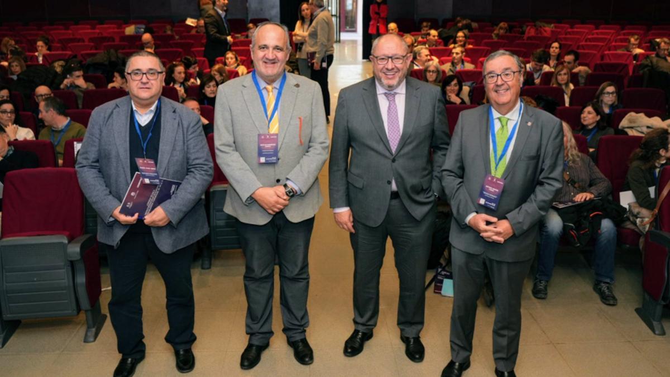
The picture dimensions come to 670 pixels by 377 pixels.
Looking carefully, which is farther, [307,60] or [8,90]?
[307,60]

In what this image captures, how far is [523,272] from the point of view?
253 centimetres

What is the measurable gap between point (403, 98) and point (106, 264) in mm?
2471

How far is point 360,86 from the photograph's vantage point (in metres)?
2.66

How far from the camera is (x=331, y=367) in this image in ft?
9.22

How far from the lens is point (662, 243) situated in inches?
123

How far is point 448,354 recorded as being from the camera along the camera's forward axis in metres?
2.93

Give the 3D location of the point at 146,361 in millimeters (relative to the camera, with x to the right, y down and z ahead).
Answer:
(-904, 831, 2861)

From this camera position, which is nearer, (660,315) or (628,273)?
(660,315)

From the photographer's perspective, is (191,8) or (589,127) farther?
(191,8)

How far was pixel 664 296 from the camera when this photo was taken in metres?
3.10

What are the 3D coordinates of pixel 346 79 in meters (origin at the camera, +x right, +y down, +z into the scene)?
(0.22, -2.10, 11.42)

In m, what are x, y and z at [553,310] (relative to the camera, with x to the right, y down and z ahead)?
(1.24, 0.70, 3.39)

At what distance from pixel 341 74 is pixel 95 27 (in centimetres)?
602

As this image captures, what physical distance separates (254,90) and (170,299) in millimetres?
1025

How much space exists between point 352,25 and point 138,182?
2379cm

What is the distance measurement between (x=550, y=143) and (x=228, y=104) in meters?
1.35

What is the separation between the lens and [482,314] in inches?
131

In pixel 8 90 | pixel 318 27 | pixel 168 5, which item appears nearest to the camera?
pixel 8 90

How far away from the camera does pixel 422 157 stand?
2.63 metres

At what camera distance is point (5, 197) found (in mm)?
3158

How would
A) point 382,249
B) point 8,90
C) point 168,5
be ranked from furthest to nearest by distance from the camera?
1. point 168,5
2. point 8,90
3. point 382,249

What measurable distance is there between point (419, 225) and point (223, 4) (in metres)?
5.94
